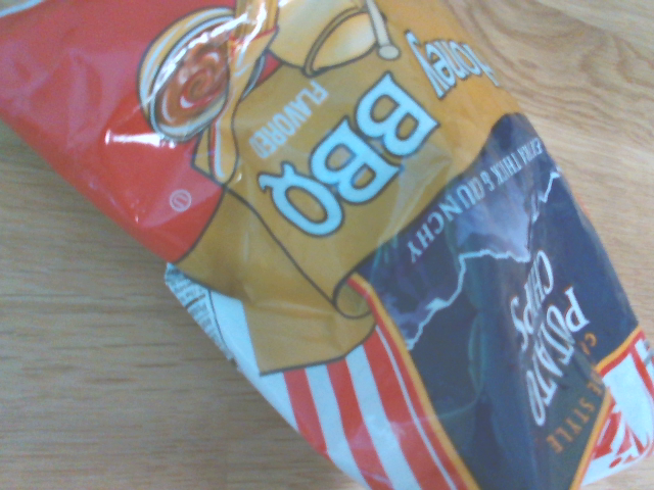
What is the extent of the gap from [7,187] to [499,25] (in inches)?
7.14

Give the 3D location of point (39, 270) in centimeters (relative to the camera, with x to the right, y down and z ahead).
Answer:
(-6.5, 0.7, 14.1)

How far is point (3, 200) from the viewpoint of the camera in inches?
5.53

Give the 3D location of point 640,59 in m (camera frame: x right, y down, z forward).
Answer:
(0.140, -0.081, 0.280)

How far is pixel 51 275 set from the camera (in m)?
0.142

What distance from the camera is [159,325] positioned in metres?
0.151

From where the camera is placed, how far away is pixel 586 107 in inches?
9.97

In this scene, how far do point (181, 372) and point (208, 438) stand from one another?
0.017 metres

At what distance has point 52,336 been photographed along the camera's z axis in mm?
139

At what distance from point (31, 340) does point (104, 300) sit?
1.8cm

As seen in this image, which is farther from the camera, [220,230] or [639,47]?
[639,47]

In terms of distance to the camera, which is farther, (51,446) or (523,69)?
(523,69)

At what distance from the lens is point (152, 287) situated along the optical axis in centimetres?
15.2

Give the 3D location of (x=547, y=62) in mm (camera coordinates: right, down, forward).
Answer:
(87, -70, 247)

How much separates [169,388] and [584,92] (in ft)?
0.661

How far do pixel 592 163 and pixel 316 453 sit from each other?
6.34 inches

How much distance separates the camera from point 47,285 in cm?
14.1

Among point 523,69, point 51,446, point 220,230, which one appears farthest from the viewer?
point 523,69

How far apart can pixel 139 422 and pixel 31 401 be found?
24mm

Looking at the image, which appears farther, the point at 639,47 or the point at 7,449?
the point at 639,47

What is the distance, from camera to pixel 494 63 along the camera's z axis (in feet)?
0.756

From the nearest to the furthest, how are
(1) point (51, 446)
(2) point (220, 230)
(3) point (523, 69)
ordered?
(2) point (220, 230), (1) point (51, 446), (3) point (523, 69)

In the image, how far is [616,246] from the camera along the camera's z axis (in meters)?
0.243
